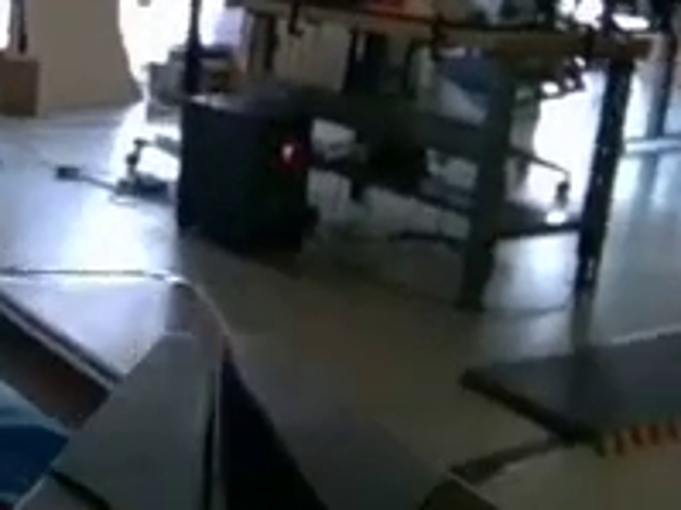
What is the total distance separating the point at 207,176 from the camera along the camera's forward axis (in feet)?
11.751

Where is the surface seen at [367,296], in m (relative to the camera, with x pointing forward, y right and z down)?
(3.182, 0.064, 0.113)

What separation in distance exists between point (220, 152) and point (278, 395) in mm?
3488

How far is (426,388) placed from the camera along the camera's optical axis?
2598 mm

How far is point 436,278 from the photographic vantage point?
3.380 m

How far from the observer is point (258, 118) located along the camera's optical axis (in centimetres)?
348.8

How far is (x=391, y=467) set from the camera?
78 millimetres

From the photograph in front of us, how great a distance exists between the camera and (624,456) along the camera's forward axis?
240.8 cm

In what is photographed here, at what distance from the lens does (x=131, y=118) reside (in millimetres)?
4699

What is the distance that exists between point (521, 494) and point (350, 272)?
1294 mm

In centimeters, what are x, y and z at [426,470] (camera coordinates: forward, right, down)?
(7.8, 0.5, 1.5)

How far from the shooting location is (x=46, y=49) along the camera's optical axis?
450.3 centimetres

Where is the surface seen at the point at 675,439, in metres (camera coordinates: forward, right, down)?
(2.528, 0.691, 0.388)

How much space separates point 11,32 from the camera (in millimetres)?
4448
